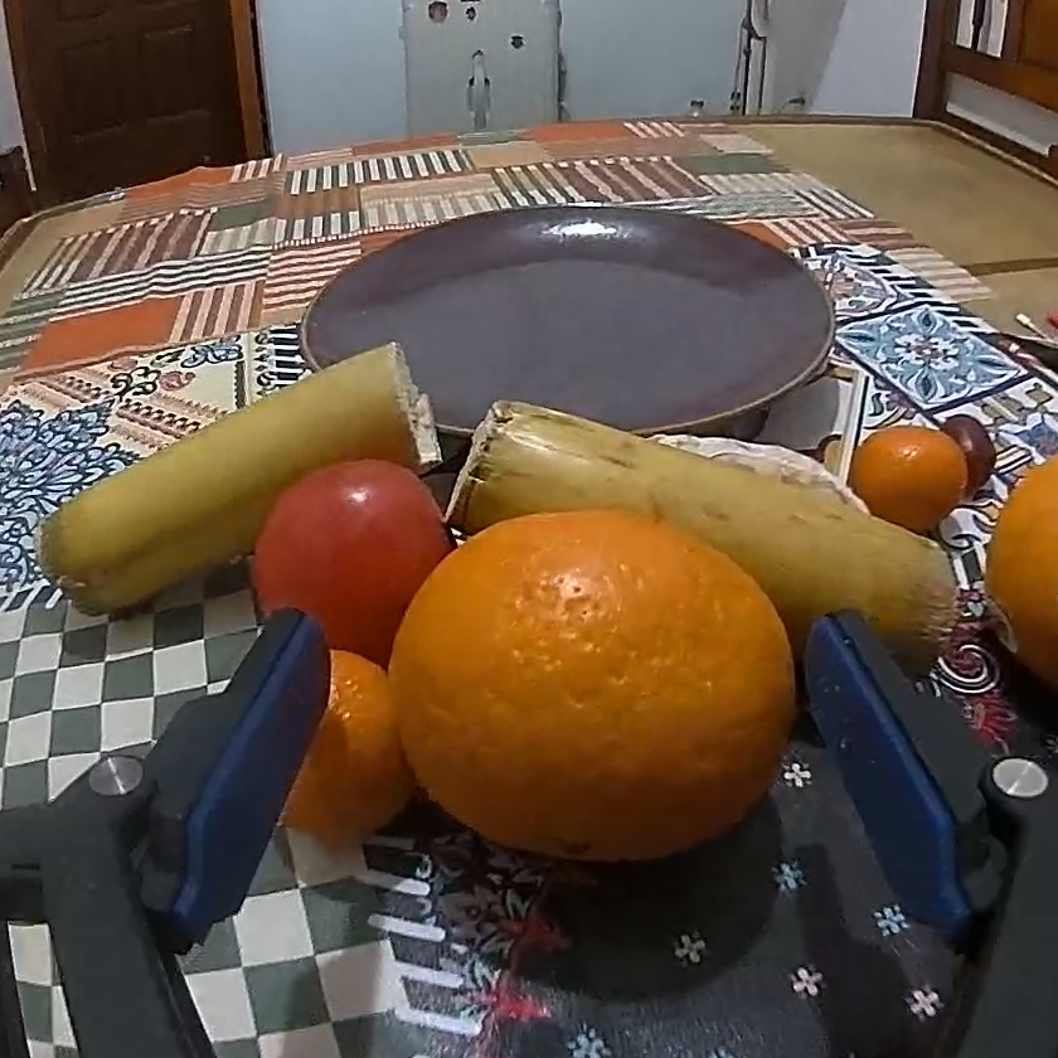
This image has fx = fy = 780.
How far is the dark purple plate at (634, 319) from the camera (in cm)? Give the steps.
Physical span ≈ 19.5 cm
Opposite edges: (304, 319), (831, 319)
Span in pixels = 831 − 304 = 527 px
Distance = focal length × physical span ÷ span in pixels = 780 × 19.5 ÷ 527 = 28.9 cm
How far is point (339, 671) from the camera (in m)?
0.133
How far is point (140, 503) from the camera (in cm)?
17.1
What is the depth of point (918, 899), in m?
0.064
